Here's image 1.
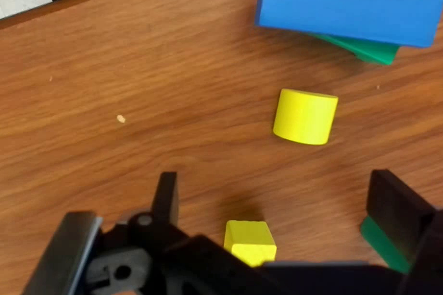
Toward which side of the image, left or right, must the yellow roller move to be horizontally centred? left
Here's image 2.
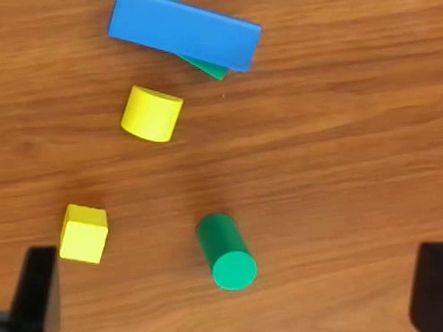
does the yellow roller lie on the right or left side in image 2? left
